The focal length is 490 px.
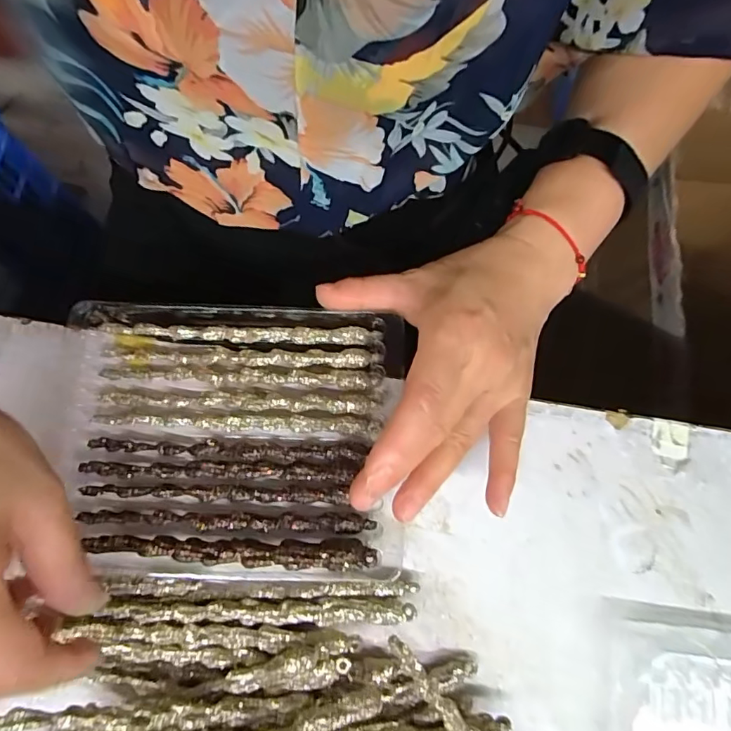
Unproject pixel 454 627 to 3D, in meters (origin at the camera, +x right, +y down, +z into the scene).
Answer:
(0.046, 0.136, 0.256)

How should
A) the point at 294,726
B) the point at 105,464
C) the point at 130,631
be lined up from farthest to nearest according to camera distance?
the point at 105,464, the point at 130,631, the point at 294,726

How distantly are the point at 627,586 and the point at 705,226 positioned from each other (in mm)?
799

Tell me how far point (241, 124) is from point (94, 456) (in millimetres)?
190

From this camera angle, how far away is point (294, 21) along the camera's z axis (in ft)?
0.62

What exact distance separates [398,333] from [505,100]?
129 mm

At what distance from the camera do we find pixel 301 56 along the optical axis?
0.20 m

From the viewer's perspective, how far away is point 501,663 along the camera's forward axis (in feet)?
0.83

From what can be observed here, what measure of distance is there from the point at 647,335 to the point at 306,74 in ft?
1.62

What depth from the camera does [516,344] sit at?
261 millimetres

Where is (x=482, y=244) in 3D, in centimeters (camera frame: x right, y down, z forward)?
(6.6, -6.9, 27.9)

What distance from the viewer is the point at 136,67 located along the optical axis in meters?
0.21

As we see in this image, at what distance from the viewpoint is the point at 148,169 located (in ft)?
0.96

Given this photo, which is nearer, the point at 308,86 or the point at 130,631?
the point at 308,86

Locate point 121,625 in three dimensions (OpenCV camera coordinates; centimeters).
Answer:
(-11.7, 12.6, 23.8)

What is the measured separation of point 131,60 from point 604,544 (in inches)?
12.78

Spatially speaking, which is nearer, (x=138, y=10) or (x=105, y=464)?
(x=138, y=10)

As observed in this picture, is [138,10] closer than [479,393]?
Yes

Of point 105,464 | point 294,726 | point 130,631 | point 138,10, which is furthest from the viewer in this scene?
point 105,464

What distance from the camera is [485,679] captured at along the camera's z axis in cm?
25.1

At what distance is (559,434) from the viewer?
278mm

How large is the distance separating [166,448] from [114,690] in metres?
0.12

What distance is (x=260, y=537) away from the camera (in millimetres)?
256
